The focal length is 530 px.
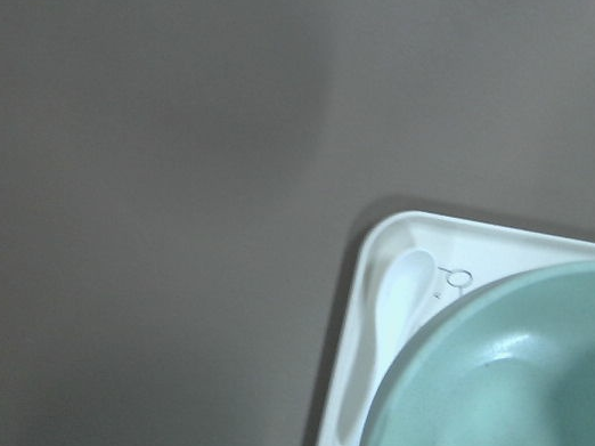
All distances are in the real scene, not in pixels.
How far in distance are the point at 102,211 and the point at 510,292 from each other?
22.2cm

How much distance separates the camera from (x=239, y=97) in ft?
1.01

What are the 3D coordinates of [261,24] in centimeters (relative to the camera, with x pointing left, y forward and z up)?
(2.1, 30.4, 11.5)

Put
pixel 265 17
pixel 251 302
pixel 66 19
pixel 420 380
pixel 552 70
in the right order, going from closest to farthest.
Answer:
pixel 420 380 → pixel 66 19 → pixel 265 17 → pixel 251 302 → pixel 552 70

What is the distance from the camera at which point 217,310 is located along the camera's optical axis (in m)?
0.33

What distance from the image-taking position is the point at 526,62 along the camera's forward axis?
34.9 centimetres

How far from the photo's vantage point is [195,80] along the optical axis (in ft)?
0.99

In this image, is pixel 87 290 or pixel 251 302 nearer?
pixel 87 290

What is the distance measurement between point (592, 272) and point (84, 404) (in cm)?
27.9

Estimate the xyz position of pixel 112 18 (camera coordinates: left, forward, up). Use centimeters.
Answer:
(9.9, 28.6, 10.9)

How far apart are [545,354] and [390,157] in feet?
0.56

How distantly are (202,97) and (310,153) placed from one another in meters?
0.07

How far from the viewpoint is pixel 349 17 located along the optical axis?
0.32 m

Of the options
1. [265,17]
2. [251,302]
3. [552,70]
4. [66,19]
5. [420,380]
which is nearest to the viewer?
[420,380]

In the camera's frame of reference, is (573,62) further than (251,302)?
Yes

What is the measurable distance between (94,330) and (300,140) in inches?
6.41

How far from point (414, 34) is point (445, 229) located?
128 mm

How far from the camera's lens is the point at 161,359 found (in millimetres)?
323

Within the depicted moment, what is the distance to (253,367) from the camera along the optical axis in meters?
0.34

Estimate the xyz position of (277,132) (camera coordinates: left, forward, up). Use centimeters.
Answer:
(1.2, 31.7, 5.4)

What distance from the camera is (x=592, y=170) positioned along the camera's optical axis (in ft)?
1.23

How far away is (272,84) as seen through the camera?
1.023ft

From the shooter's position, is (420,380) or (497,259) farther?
(497,259)
